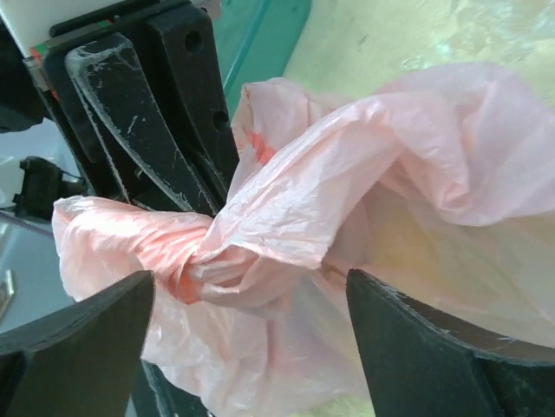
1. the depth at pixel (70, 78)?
approx. 12.7 cm
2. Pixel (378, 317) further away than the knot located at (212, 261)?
no
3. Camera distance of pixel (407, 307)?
approx. 10.2 cm
